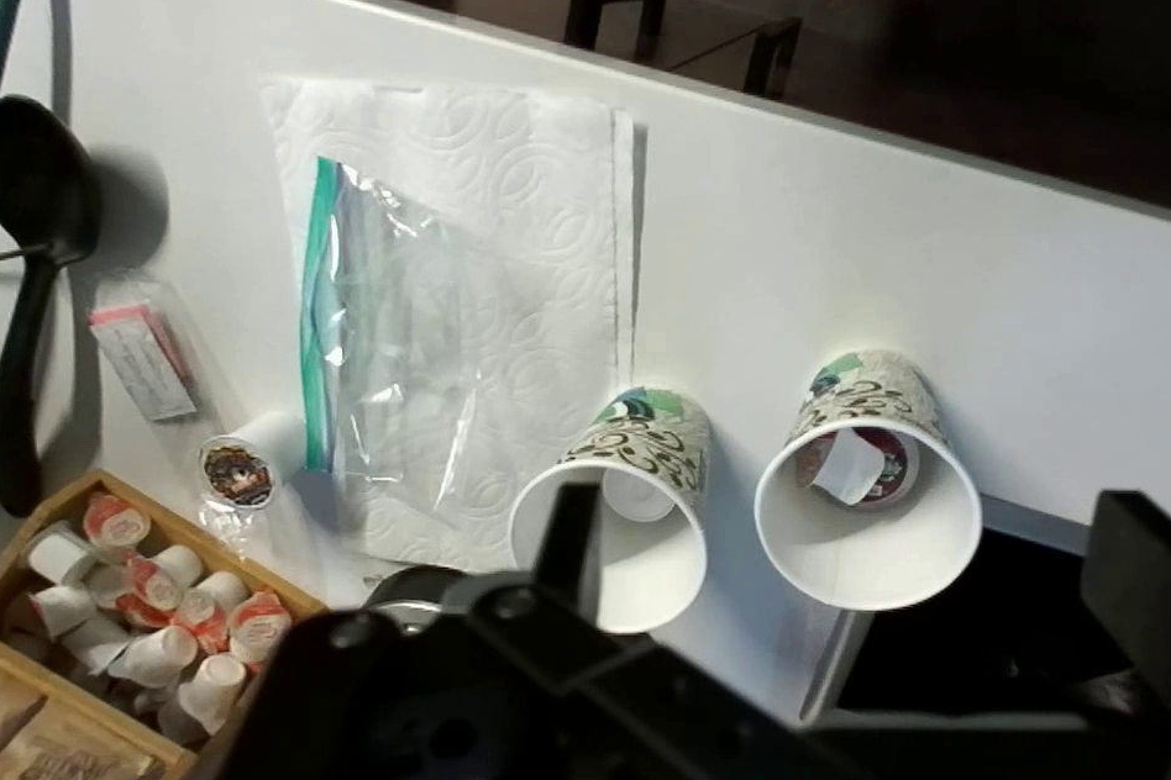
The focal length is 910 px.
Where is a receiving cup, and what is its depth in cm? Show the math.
Position in the image: (641, 449)
Opposite edges: (571, 448), (702, 581)
Size in pixels = √((702 - 571)² + (581 - 448)²) = 187 px
Physical size ≈ 8.2 cm
Depth = focal length × physical size / size in pixels = 910 × 8.2 / 187 = 39.9 cm
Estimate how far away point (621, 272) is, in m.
0.450
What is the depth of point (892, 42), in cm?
106.8
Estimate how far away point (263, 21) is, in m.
0.430
